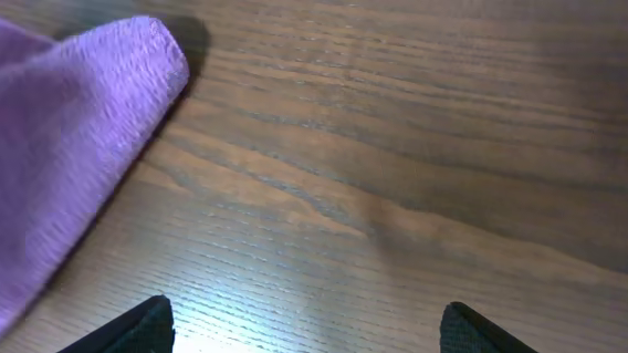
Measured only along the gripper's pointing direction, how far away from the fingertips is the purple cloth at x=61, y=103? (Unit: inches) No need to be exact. About 5 inches.
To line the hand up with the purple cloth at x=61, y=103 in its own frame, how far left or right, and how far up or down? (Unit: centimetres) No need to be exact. Move the gripper 14 centimetres left and 4 centimetres up.
